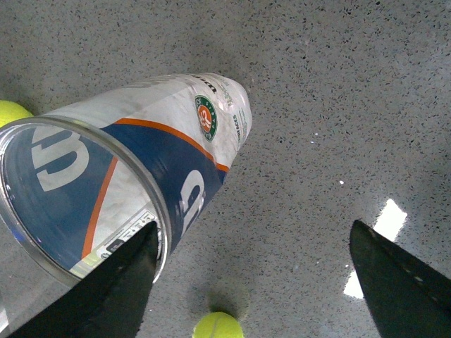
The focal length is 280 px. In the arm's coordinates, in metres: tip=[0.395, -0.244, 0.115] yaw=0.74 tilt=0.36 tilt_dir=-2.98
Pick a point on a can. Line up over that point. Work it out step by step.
Can: pixel (141, 169)
Where the gripper would land: (291, 134)
Error right in the picture ≈ -0.036 m
Error up in the picture ≈ 0.023 m, ignoring height (the point only appears below the landing spot because of the viewpoint)
Picture right, in the arm's axes = (cos(yaw), sin(yaw)) = (cos(0.74), sin(0.74)) = (0.738, 0.674)
Picture up, in the arm's axes = (-sin(yaw), cos(yaw)) = (-0.674, 0.738)
Move = error right * picture right + error up * picture up = -0.036 * (0.738, 0.674) + 0.023 * (-0.674, 0.738) = (-0.042, -0.007) m
New position = tip + move = (0.395, -0.244) + (-0.042, -0.007) = (0.353, -0.251) m
Length of the move = sqrt((-0.042)^2 + (-0.007)^2) = 0.043 m
Lined up already (within 0.02 m)? 0.043 >= 0.02, so no
